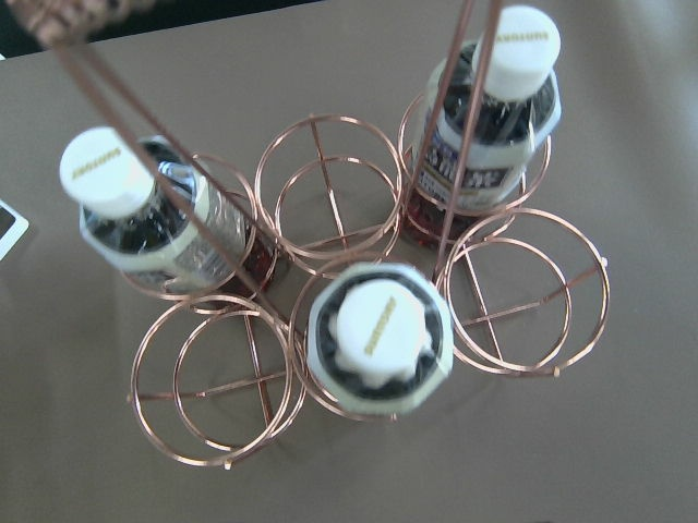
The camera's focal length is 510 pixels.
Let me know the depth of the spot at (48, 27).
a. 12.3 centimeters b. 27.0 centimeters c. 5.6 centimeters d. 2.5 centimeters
a
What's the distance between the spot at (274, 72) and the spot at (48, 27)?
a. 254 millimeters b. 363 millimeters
b
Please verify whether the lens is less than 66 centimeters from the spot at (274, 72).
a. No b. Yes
b
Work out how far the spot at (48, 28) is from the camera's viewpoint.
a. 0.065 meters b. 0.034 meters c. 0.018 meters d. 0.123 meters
d
